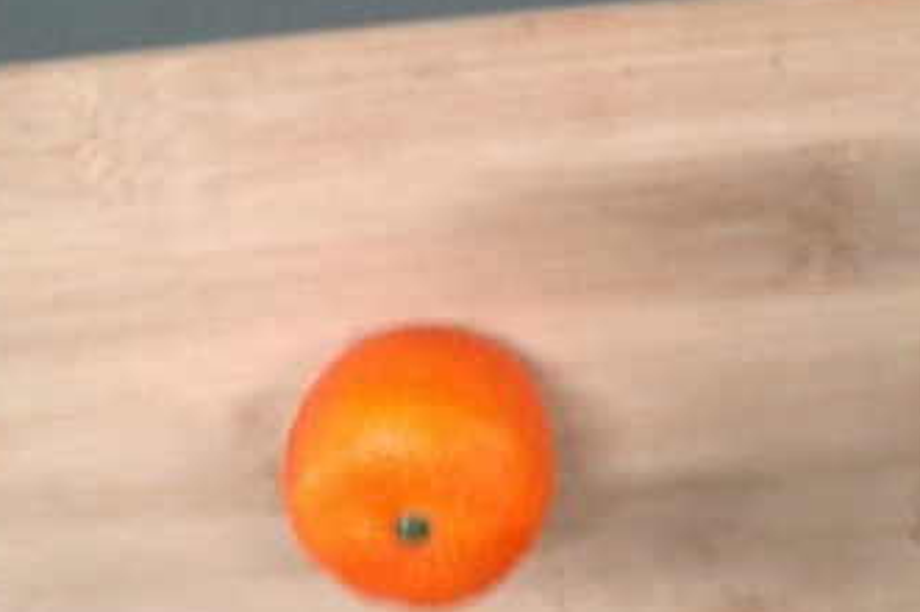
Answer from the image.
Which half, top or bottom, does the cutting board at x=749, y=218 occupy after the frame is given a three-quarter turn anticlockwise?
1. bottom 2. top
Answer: 1. bottom
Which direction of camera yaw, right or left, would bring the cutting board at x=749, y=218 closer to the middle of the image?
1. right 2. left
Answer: 1. right
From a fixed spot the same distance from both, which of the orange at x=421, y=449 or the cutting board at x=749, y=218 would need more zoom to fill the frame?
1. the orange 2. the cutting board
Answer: 1. the orange
